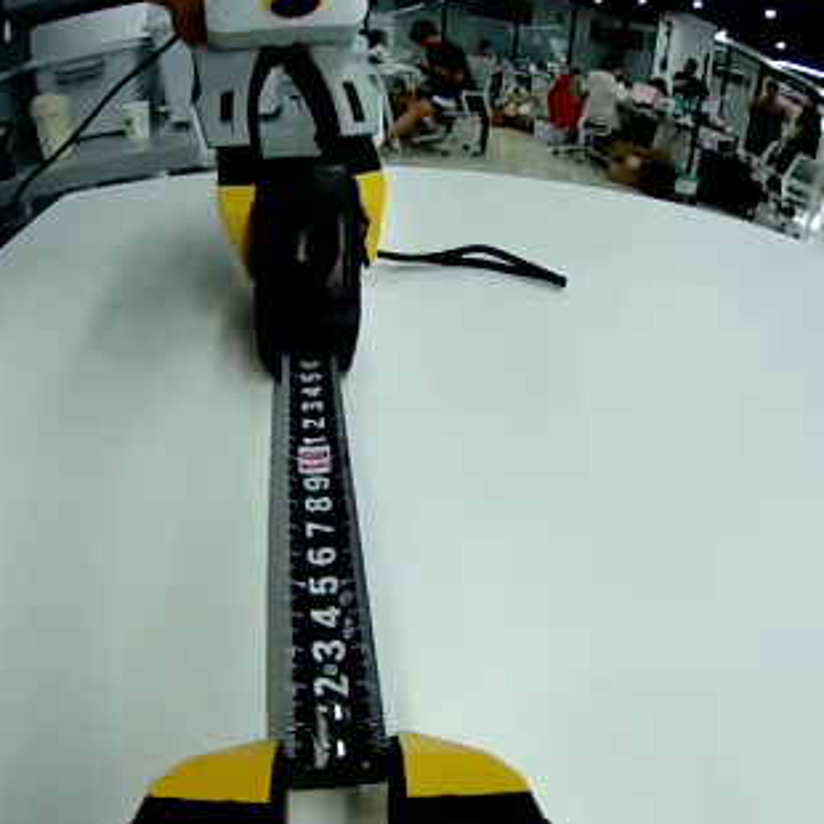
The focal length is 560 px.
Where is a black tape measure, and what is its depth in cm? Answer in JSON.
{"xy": [330, 729], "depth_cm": 11.8}
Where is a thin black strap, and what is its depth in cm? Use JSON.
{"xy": [474, 256], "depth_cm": 35.2}
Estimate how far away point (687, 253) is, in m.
0.416
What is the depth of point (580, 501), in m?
0.189
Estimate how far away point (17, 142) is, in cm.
96.2
